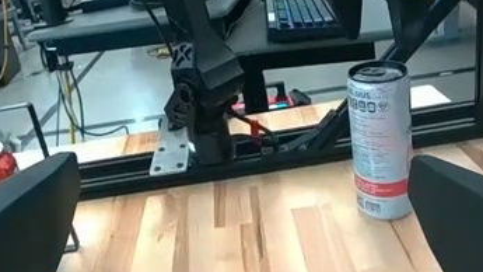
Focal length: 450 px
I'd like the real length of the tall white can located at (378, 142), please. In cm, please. 16.2cm.
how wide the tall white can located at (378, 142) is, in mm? 54mm.
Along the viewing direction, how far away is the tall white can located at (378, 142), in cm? 43.1cm.
